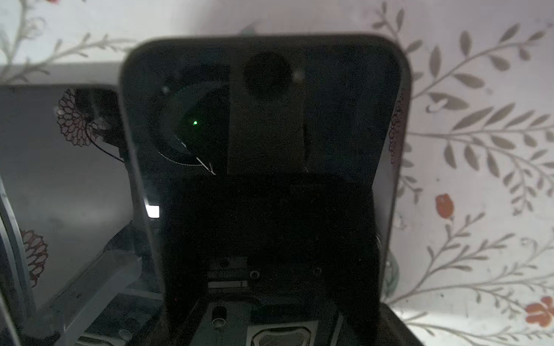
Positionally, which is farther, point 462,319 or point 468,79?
point 462,319

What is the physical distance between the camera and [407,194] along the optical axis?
0.300 feet

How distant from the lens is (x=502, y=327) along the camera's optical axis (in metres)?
0.103

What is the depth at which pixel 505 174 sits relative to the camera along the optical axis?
88mm

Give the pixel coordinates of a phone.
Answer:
(260, 113)

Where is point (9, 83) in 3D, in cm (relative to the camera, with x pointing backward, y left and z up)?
(-8.7, 9.4, 3.0)

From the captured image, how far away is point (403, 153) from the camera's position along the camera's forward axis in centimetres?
8.7

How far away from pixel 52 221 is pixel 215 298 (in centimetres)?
6.8

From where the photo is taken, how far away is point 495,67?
0.261ft

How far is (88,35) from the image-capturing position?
0.271ft

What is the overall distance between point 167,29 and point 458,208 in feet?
0.385

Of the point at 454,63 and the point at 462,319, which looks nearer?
the point at 454,63

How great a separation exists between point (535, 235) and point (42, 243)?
0.612ft

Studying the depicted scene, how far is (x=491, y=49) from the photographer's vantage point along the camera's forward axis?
0.078 meters

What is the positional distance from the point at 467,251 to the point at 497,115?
1.89 inches

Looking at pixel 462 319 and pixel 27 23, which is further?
pixel 462 319

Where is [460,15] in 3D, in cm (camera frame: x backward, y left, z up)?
(-7.7, -5.6, 4.5)

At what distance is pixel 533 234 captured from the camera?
9.3 centimetres
